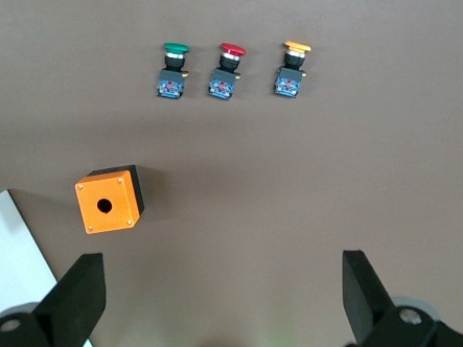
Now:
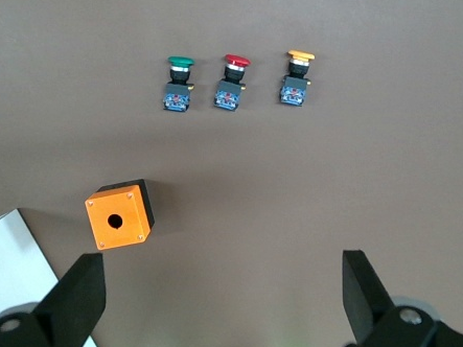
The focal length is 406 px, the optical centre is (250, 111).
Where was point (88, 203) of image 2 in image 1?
[78, 186]
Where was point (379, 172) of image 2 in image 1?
[371, 168]
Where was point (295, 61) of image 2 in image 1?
[291, 52]
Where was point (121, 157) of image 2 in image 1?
[113, 142]
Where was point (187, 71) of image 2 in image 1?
[182, 58]
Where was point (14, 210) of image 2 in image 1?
[3, 191]
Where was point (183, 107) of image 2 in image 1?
[177, 94]
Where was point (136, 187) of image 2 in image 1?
[127, 173]
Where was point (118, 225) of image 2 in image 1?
[107, 209]
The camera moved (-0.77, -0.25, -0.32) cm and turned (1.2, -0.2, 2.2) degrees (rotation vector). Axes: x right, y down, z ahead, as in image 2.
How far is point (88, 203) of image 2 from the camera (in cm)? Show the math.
In image 1: (78, 186)
Lens distortion: small
Without the rotation = (78, 186) rotated by (-1.2, 0.2, -2.2) degrees = (82, 201)
Disparity in x = 82 − 88 = -6 px, too small to triangulate
Depth by eye ≈ 57.8 cm
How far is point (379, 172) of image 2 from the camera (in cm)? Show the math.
In image 1: (371, 168)
Lens distortion: small
Without the rotation = (371, 168) rotated by (-1.2, 0.2, -2.2) degrees = (375, 172)
Disparity in x = 375 − 379 = -4 px, too small to triangulate
Depth by eye ≈ 63.1 cm
